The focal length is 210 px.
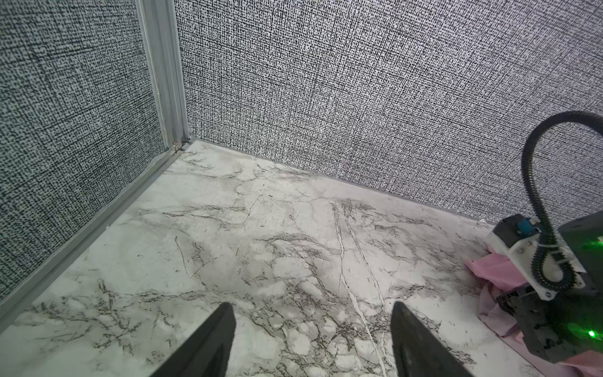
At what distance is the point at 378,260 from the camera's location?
0.380 meters

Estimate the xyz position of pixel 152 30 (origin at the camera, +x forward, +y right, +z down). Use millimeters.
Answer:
(369, -277, -268)

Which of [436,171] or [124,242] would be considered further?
[436,171]

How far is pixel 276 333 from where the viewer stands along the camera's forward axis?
0.852 feet

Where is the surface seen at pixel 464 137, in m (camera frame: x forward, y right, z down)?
(0.480, 0.350, -0.120)

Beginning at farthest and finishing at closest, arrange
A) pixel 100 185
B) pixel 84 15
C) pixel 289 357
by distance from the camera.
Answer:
1. pixel 100 185
2. pixel 84 15
3. pixel 289 357

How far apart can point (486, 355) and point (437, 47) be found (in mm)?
479

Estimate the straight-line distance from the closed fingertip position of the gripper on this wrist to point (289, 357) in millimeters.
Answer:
200

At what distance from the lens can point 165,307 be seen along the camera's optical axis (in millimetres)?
247

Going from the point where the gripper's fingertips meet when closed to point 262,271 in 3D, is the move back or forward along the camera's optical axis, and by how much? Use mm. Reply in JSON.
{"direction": "forward", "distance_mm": 214}

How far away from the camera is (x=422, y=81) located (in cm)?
41.7

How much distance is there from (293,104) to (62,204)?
407mm

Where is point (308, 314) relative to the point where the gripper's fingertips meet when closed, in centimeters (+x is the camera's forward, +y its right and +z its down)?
(19.0, -0.2, 10.2)

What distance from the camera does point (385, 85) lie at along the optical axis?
42.7 cm

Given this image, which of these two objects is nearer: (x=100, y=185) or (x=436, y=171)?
(x=100, y=185)

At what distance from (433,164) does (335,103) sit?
28.4 cm

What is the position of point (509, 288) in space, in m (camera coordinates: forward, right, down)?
(0.351, 0.332, 0.148)

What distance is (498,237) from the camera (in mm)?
288

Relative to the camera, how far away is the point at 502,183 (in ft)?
1.771

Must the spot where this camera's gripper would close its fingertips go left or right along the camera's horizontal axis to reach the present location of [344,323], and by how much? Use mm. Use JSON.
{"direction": "right", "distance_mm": 48}

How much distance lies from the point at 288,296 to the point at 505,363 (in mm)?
334

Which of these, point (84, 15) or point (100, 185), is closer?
point (84, 15)

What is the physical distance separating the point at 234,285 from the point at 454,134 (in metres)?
0.530

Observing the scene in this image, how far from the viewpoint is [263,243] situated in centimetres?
34.2

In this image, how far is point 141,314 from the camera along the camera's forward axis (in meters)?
0.238

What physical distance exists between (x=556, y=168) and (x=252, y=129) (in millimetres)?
736

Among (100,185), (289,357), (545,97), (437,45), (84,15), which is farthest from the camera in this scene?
(545,97)
